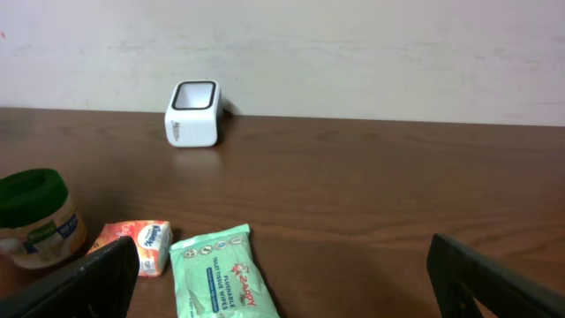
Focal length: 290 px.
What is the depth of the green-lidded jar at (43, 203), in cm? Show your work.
Actual size ≈ 9.9 cm
Edges: (43, 169), (43, 267)
Size in pixels = 267 - 169 = 98 px
Depth = focal length * actual size / size in pixels = 290 * 9.9 / 98 = 29.3 cm
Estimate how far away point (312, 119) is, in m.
0.602
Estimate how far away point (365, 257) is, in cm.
30.0
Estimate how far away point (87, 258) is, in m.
0.076
